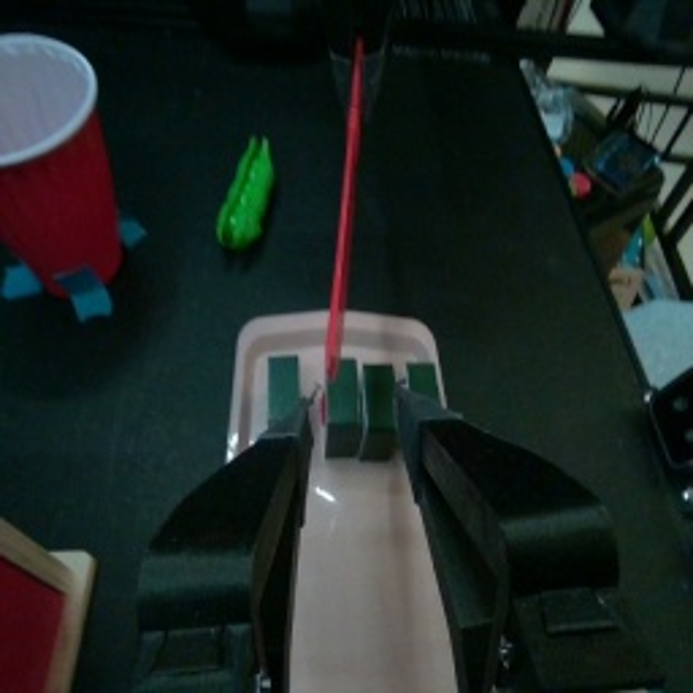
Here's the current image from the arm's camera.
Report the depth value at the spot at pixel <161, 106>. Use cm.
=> Approximately 46.5cm
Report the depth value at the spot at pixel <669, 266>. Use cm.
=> Approximately 151.9cm
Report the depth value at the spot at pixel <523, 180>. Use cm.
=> Approximately 46.3cm
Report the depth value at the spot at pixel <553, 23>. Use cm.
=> Approximately 72.3cm
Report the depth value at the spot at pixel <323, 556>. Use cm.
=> Approximately 27.6cm
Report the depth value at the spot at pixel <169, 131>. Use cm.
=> Approximately 45.0cm
